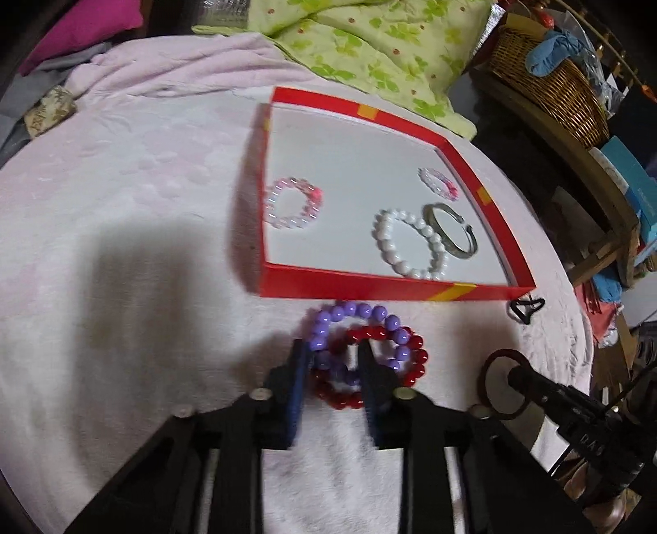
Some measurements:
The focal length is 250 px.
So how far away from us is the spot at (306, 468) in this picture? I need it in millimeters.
98 millimeters
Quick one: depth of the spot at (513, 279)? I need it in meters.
0.225 meters
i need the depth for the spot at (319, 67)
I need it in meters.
0.424 meters
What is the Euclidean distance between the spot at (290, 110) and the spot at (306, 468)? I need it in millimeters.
335 millimeters
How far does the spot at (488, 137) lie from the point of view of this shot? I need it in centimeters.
82.9 centimeters
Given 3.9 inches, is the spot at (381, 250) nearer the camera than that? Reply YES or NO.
NO
